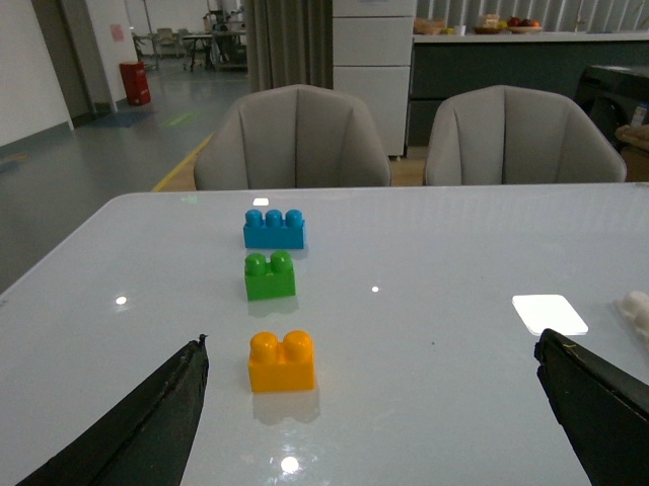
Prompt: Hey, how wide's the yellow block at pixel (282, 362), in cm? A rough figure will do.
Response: That'd be about 6 centimetres.

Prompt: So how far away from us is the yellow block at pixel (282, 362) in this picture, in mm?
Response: Somewhere near 380 millimetres.

